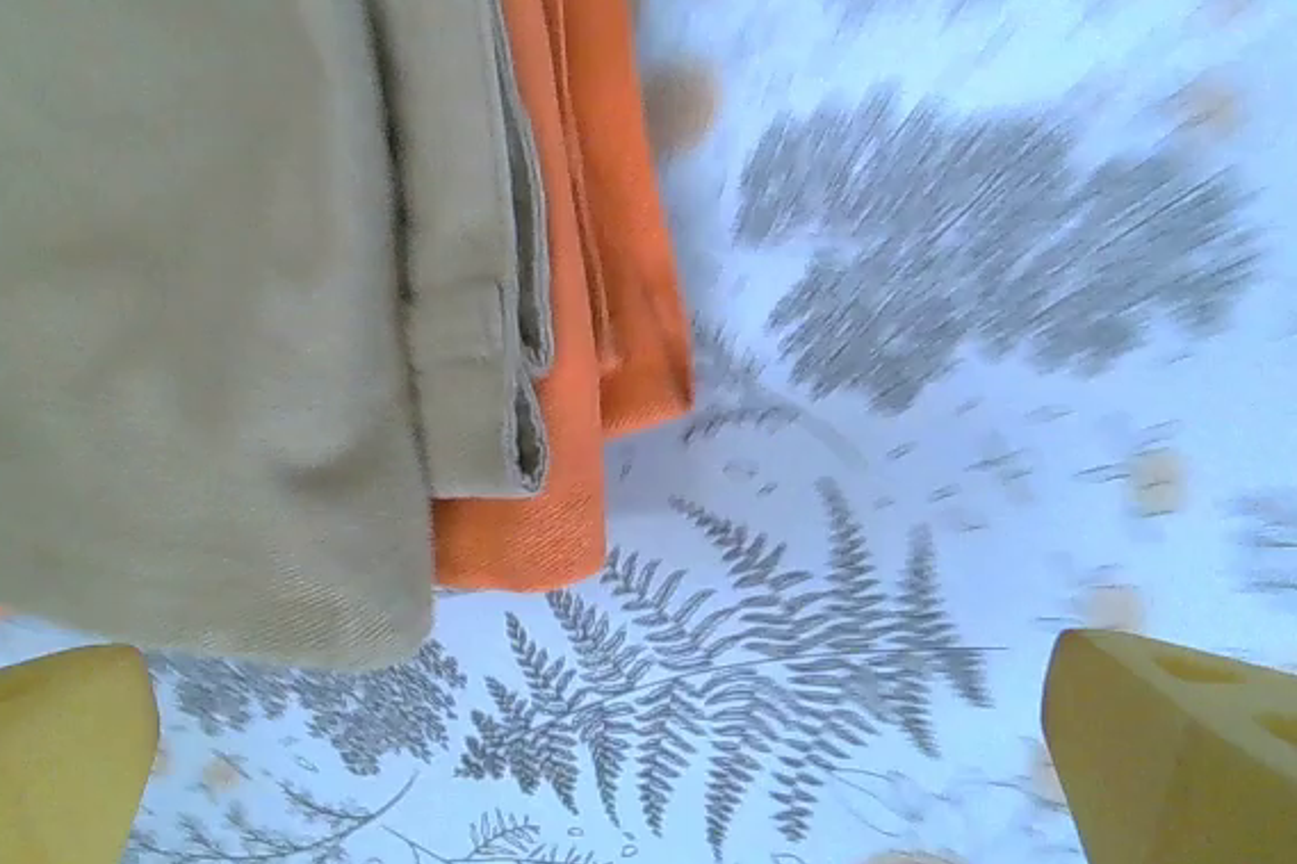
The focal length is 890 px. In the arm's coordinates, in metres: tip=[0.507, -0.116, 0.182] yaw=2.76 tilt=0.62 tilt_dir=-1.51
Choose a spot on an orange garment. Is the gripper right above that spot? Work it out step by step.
Orange garment: pixel (573, 288)
Going straight down, the gripper lands at: (762, 532)
Offset right in the picture: about -0.033 m
Offset up in the picture: about 0.061 m
Picture right, in the arm's axes = (cos(yaw), sin(yaw)) = (cos(2.76), sin(2.76)) = (-0.928, 0.372)
Picture up, in the arm's axes = (-sin(yaw), cos(yaw)) = (-0.372, -0.928)
Move = offset right * picture right + offset up * picture up = -0.033 * (-0.928, 0.372) + 0.061 * (-0.372, -0.928) = (0.008, -0.069) m
New position = tip + move = (0.507, -0.116) + (0.008, -0.069) = (0.515, -0.185) m
Distance to move = sqrt(0.008^2 + (-0.069)^2) = 0.069 m
Lined up (within 0.02 m)? 0.069 >= 0.02, so no
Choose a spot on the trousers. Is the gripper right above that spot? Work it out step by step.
Trousers: pixel (112, 197)
Going straight down, the gripper lands at: (762, 532)
Offset right in the picture: about -0.157 m
Offset up in the picture: about 0.092 m
Picture right, in the arm's axes = (cos(yaw), sin(yaw)) = (cos(2.76), sin(2.76)) = (-0.928, 0.372)
Picture up, in the arm's axes = (-sin(yaw), cos(yaw)) = (-0.372, -0.928)
Move = offset right * picture right + offset up * picture up = -0.157 * (-0.928, 0.372) + 0.092 * (-0.372, -0.928) = (0.111, -0.144) m
New position = tip + move = (0.507, -0.116) + (0.111, -0.144) = (0.618, -0.260) m
Distance to move = sqrt(0.111^2 + (-0.144)^2) = 0.182 m
Lined up (within 0.02 m)? 0.182 >= 0.02, so no
